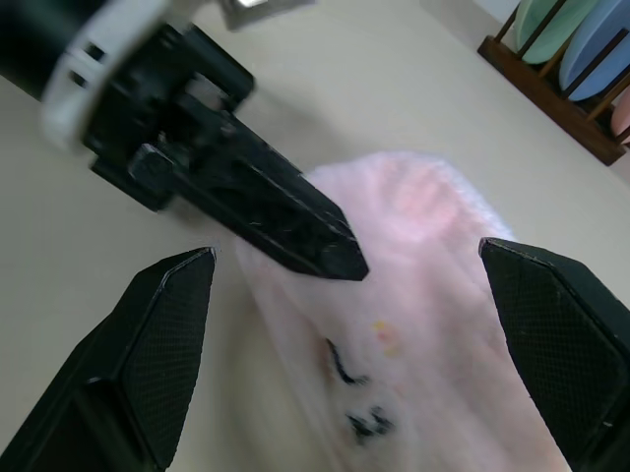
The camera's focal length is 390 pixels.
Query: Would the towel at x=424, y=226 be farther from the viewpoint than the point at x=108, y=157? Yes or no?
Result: yes
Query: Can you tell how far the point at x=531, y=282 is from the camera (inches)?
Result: I'd say 3.2 inches.
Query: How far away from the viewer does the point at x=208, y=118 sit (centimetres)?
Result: 12.1 centimetres from the camera.
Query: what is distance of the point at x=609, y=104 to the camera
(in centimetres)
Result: The camera is 38.2 centimetres from the point at x=609, y=104.
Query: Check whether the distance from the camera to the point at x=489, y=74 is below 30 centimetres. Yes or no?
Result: no
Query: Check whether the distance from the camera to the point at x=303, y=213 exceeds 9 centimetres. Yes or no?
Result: yes
